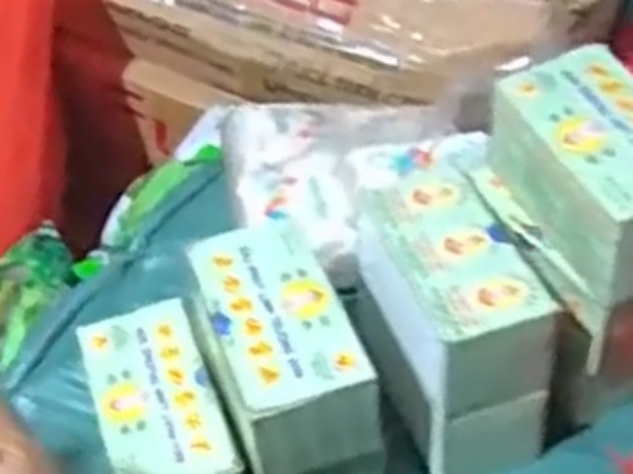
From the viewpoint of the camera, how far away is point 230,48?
1019 millimetres

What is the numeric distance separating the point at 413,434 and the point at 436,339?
0.377 ft

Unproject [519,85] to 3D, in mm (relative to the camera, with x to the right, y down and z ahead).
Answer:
(120, -90, 683)

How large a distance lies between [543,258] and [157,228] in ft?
1.044

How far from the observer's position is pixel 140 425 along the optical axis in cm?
66.4

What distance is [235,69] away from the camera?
1.031 metres

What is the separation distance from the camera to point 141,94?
1104 mm

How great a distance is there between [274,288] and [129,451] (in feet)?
0.429

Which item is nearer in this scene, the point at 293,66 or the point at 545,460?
the point at 545,460

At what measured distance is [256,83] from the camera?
1014mm

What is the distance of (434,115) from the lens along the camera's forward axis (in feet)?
2.759

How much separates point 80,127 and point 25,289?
30.4 centimetres

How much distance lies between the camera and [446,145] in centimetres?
82.2

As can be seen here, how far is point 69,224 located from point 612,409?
1.895 feet

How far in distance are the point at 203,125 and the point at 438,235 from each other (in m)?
0.359

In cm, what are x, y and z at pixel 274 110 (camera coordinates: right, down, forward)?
(-3.5, -10.1, 89.6)

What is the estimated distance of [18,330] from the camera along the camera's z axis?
79.2cm

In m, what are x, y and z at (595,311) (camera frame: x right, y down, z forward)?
(0.164, 0.044, 0.669)

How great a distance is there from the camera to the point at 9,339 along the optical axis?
0.790 meters
